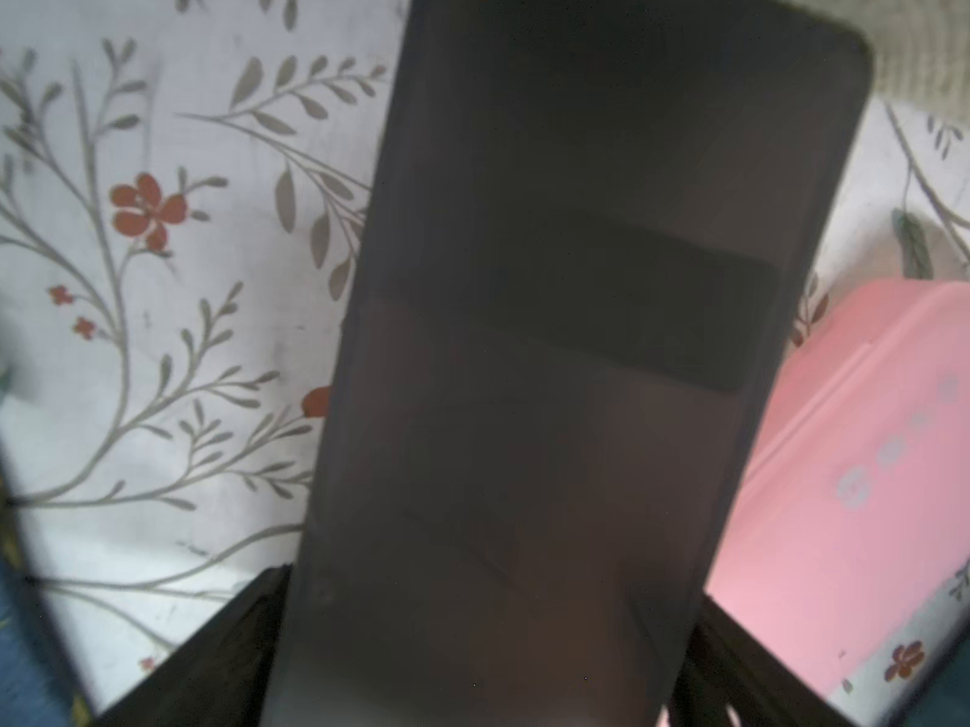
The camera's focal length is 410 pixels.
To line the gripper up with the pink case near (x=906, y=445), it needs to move 10.7 centimeters right.
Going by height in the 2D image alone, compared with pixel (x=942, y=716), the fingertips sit higher.
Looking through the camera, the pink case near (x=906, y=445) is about 10.2 centimeters away.
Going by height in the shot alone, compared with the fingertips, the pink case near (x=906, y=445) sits higher.
